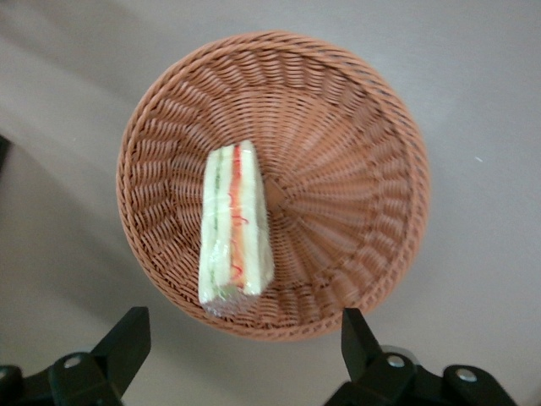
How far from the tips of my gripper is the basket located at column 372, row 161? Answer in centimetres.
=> 21.7 centimeters
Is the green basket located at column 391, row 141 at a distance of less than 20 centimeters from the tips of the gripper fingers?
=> I can't answer that: there isn't a green basket in the photo.
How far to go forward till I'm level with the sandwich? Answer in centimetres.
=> 11.6 centimeters
